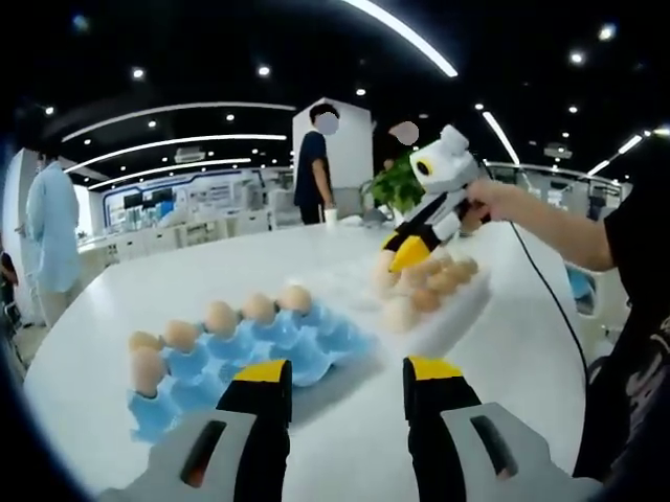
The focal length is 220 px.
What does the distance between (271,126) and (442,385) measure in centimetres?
531.2

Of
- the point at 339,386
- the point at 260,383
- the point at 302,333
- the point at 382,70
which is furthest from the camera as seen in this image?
the point at 382,70

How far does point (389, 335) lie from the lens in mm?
199

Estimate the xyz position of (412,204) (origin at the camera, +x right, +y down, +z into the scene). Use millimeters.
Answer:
(247, -182, 736)

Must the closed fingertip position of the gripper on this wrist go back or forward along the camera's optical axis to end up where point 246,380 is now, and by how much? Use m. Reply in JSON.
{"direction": "back", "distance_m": 0.046}

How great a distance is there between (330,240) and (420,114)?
4.269m

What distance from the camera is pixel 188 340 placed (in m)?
0.171

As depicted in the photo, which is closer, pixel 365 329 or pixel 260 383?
pixel 260 383

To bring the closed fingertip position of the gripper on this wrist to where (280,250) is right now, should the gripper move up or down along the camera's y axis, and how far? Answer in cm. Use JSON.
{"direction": "up", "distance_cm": 6.9}

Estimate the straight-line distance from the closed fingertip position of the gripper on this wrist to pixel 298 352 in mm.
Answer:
82

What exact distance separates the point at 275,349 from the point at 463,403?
0.159 m

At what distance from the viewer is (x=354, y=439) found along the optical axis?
121mm

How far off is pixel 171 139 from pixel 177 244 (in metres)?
3.338

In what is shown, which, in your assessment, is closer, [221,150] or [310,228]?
[310,228]

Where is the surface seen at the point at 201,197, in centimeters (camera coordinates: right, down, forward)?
(-347.7, -146.8, 455.4)

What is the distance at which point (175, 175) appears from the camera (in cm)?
410.4

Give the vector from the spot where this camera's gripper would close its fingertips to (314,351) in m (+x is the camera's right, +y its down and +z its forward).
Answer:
(-0.023, 0.036, 0.063)

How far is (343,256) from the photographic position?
578 mm

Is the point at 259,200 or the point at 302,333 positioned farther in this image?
the point at 259,200

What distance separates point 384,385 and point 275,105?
14.506 ft

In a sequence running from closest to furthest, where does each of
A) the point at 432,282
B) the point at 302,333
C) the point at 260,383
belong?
1. the point at 260,383
2. the point at 302,333
3. the point at 432,282

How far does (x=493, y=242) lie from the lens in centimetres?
69.0

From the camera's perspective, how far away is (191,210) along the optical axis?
95.09 inches

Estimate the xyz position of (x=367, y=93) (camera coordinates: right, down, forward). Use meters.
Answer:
(0.445, -2.843, 3.100)

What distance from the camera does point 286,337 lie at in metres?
0.208

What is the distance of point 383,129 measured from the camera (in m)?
4.177

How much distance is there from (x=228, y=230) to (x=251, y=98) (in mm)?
2385
